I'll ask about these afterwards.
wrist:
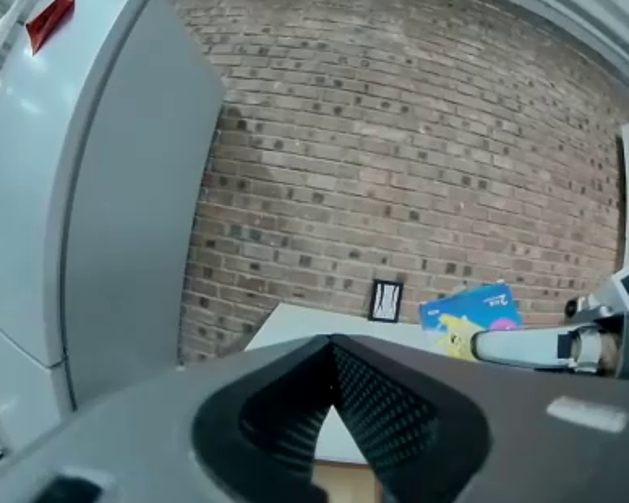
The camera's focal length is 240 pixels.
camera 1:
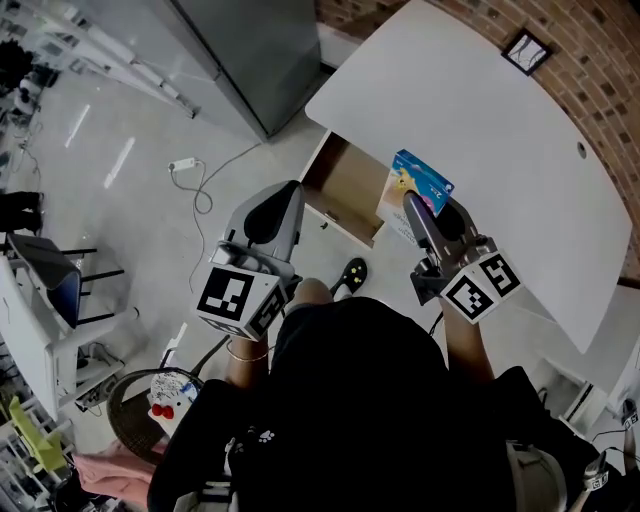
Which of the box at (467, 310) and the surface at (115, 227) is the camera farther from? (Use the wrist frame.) I think the surface at (115, 227).
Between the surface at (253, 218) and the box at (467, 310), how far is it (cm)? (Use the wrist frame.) 80.2cm
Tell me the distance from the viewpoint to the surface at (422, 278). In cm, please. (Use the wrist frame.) 88.8cm or so.
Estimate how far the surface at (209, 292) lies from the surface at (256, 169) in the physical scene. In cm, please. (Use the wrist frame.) Roughly 51.1cm in a straight line.
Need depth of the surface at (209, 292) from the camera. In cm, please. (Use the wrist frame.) The surface at (209, 292) sits about 92.6cm away.
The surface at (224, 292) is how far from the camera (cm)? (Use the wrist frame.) Roughly 92.3cm from the viewpoint.
